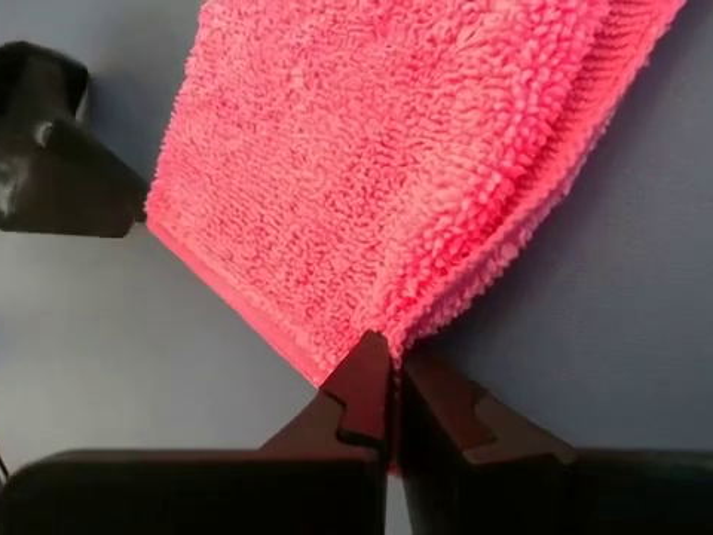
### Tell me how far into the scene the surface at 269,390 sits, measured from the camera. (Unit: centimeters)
That's 14.5 cm.

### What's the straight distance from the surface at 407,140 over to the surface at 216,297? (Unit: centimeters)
Looks like 9.0 cm.

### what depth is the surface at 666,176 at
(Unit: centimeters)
Roughly 8.4 cm.

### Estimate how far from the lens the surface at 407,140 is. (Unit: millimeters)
It's 111 mm away.

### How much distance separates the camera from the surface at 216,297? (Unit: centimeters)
Its depth is about 16.5 cm.

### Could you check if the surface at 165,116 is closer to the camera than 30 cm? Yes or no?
yes

